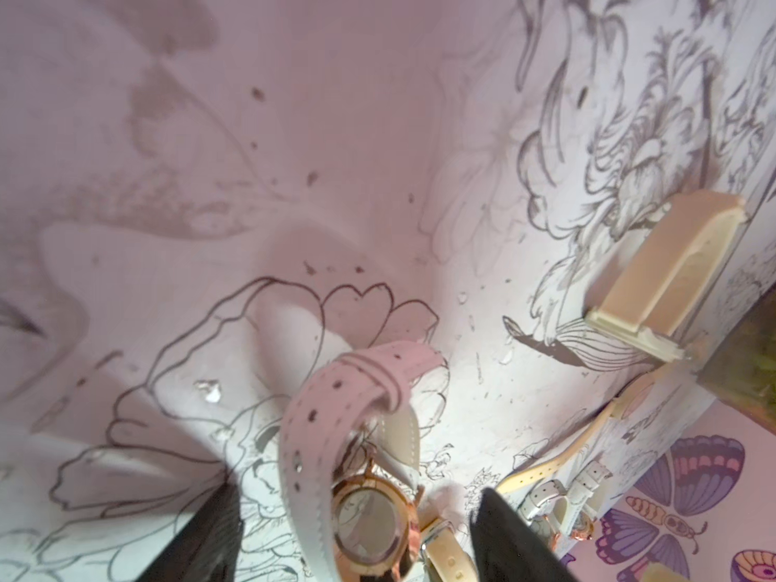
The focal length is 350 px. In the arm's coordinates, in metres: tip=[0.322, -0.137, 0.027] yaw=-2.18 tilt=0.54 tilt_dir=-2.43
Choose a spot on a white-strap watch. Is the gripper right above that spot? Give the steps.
White-strap watch: at (373, 523)
Spot straight below the gripper: (328, 452)
Offset right in the image ≈ 0.006 m
Offset up in the image ≈ -0.015 m
Image right, in the arm's axes = (cos(yaw), sin(yaw)) = (cos(-2.18), sin(-2.18)) = (-0.572, -0.820)
Image up, in the arm's axes = (-sin(yaw), cos(yaw)) = (0.820, -0.572)
Move = offset right × image right + offset up × image up = 0.006 × (-0.572, -0.820) + (-0.015) × (0.820, -0.572) = (-0.016, 0.004) m
New position = tip + move = (0.322, -0.137) + (-0.016, 0.004) = (0.306, -0.133) m
Distance to move = √((-0.016)² + 0.004²) = 0.016 m
Lined up (within 0.02 m)? 0.016 < 0.02, so yes
